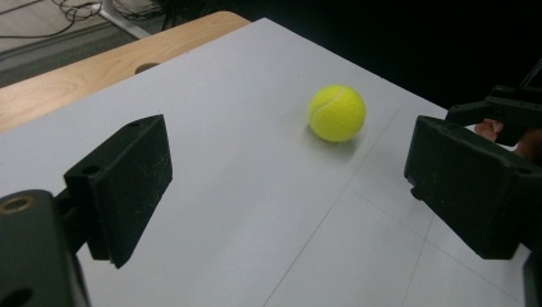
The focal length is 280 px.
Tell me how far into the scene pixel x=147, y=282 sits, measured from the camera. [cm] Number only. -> 21.2
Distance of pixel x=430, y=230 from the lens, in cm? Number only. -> 28.6
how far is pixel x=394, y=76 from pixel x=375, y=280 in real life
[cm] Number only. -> 90.1
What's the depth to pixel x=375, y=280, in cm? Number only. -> 24.2
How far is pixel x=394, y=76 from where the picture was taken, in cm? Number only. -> 97.9
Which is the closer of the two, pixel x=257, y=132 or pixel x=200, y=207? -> pixel x=200, y=207
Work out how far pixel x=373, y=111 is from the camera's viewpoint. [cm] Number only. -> 40.4
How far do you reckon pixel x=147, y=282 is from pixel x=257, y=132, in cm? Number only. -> 19.2
